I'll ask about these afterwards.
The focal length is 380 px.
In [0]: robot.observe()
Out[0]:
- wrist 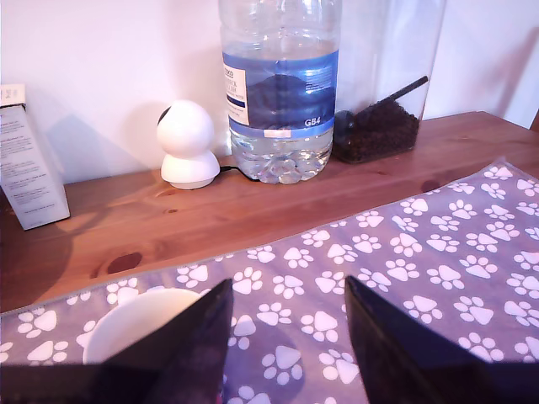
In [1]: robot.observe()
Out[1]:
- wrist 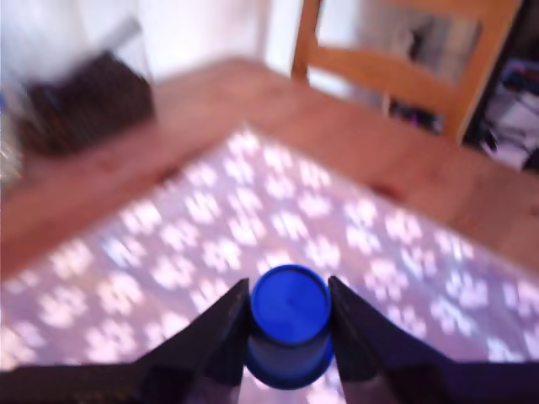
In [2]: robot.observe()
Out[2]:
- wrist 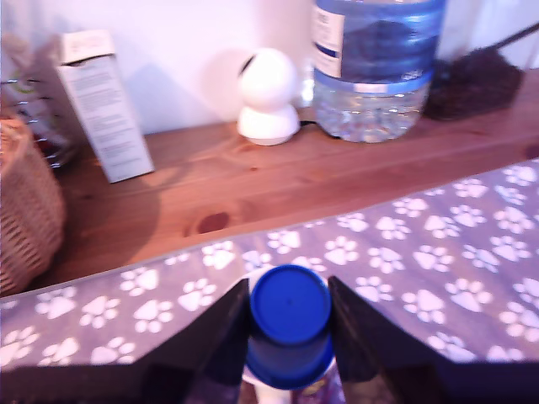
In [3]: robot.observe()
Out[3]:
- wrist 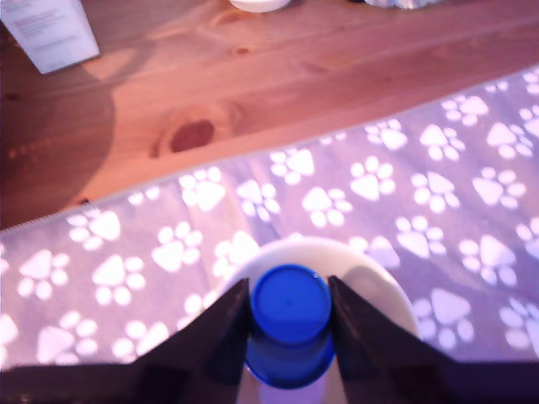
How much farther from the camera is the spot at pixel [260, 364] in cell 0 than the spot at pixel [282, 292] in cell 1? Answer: 18.7 centimetres.
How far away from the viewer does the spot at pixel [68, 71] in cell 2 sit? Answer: 35.5 centimetres.
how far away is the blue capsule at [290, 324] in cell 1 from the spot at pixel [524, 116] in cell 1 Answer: 162.4 centimetres.
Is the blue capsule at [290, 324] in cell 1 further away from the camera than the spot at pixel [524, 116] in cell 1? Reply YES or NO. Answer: NO.
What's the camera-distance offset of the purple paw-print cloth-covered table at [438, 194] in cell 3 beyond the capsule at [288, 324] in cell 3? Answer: 14.9 centimetres.
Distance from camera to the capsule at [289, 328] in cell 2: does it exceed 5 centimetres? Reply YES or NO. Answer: YES.
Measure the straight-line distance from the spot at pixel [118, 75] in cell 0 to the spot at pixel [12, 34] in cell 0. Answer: 12.1 centimetres.
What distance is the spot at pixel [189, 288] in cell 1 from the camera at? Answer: 30.5 centimetres.
